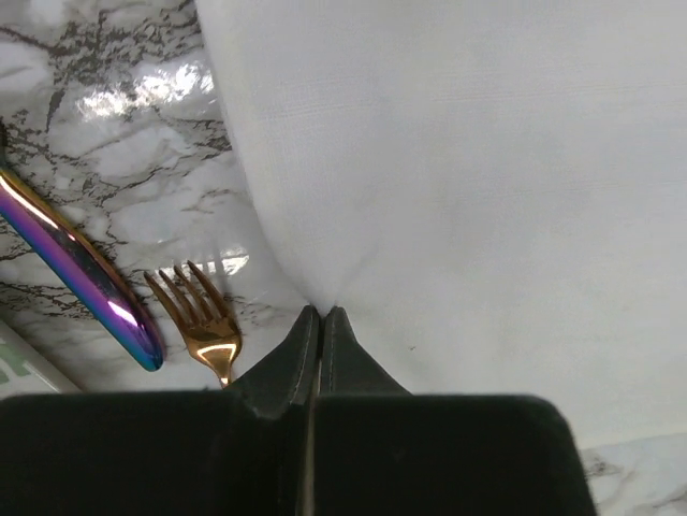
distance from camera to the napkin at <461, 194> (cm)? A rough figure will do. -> The depth is 17 cm.
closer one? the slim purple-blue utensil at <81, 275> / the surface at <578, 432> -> The slim purple-blue utensil at <81, 275>.
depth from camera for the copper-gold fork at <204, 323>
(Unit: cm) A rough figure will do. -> Looks like 17 cm.
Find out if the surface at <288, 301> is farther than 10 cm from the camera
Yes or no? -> yes
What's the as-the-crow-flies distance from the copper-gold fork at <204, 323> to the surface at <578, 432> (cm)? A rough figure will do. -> About 21 cm apart.
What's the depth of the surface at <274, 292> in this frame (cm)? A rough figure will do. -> About 18 cm from the camera.
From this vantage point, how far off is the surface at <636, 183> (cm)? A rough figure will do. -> I'd estimate 17 cm.
